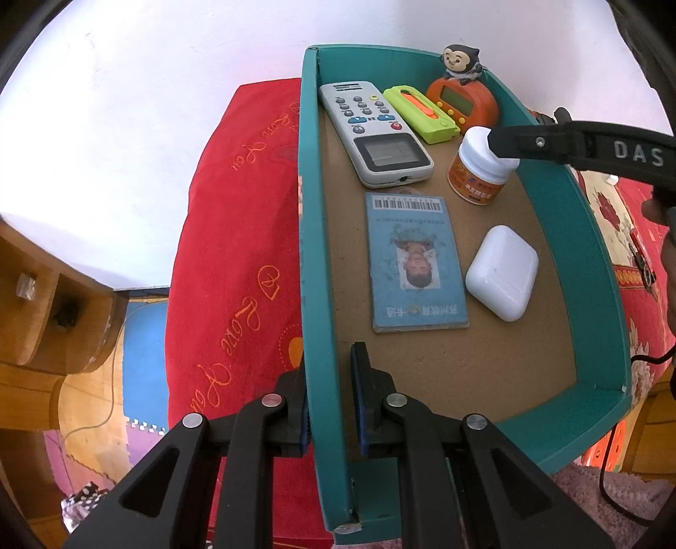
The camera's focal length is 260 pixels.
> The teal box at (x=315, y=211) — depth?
0.097 m
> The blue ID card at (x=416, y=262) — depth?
0.143 m
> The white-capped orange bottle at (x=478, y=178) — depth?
0.137 m
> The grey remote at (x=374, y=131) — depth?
0.163 m
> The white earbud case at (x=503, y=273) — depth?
0.122 m
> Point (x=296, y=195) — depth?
0.160 m
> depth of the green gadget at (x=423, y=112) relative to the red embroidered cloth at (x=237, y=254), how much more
0.024 m
